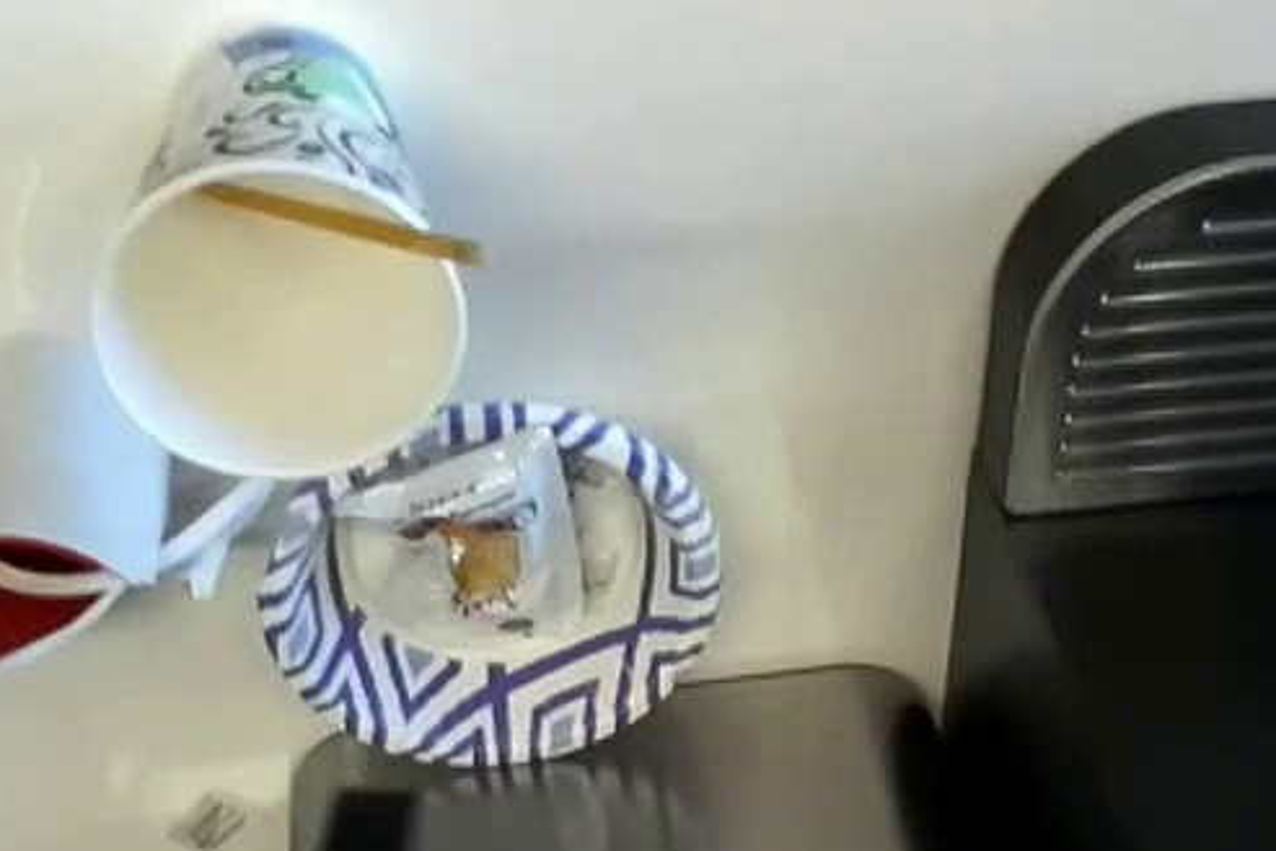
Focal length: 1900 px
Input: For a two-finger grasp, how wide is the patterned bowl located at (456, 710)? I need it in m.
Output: 0.149 m.
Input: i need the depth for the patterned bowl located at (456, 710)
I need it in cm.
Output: 66.5 cm.
